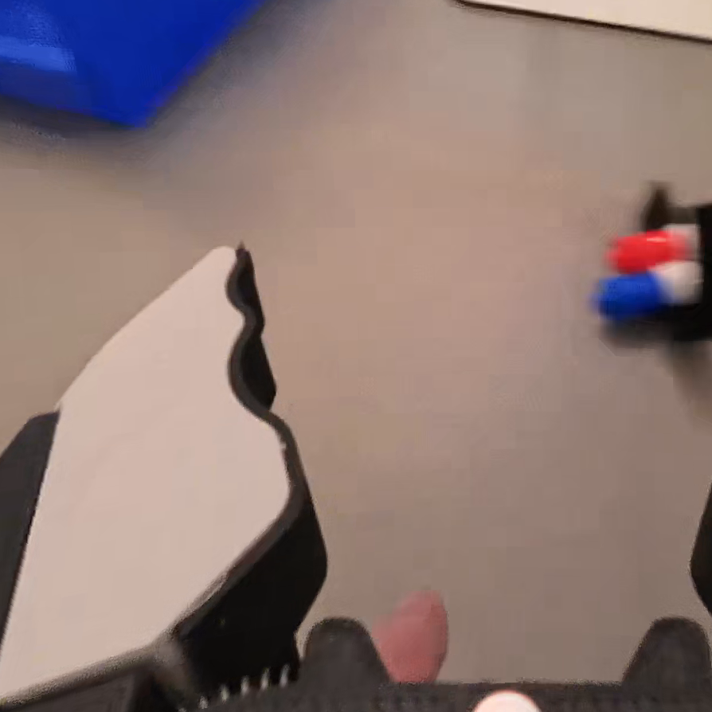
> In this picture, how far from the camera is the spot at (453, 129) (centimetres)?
approx. 32.3cm
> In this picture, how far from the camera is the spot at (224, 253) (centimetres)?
approx. 12.4cm
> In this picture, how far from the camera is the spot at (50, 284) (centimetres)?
approx. 32.7cm
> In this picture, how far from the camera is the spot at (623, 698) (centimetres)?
approx. 5.1cm
